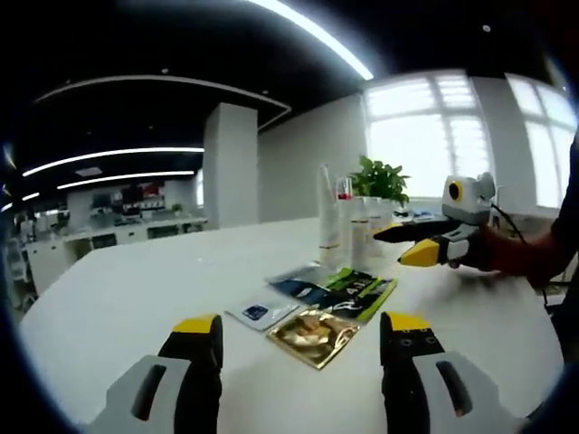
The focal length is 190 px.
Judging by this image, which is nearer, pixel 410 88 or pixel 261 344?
pixel 261 344

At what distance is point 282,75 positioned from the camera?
210.0cm

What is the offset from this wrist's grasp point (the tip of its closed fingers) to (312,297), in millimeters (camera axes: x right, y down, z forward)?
(19, 32, 93)

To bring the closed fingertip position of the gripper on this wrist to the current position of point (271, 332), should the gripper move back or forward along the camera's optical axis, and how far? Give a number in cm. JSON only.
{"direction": "forward", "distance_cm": 3.2}

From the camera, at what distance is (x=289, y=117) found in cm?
326.3

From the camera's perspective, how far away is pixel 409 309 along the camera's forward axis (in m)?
0.169

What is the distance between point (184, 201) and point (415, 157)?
16.844ft

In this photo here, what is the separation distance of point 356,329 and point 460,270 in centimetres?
23.6

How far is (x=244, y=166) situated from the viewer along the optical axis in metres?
2.703

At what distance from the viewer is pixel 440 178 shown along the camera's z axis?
174.3 cm

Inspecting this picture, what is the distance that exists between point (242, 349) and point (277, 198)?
3.653 metres

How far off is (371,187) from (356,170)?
1720 millimetres

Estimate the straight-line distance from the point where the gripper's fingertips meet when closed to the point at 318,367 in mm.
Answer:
54

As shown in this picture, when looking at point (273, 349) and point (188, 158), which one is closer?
point (273, 349)

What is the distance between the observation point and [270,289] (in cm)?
24.9

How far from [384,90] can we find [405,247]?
105.86 inches

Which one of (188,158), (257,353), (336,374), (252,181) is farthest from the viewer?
(188,158)

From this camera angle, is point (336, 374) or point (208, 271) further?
point (208, 271)

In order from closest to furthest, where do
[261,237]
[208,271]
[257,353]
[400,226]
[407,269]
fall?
[257,353] < [400,226] < [407,269] < [208,271] < [261,237]

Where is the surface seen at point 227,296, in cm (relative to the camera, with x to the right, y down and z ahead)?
(-9.4, 9.0, 23.0)

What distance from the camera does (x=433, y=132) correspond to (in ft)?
5.509

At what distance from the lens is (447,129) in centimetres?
154.3

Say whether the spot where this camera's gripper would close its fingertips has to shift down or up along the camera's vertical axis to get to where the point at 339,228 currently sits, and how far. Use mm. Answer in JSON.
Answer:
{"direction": "up", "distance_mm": 50}

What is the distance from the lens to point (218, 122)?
2.336 meters

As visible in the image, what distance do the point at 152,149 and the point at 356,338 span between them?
4.835m

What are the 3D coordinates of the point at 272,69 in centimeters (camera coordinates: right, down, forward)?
(-35.3, -217.0, 193.3)

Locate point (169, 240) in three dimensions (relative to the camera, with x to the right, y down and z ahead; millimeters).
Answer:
(-536, 54, 666)
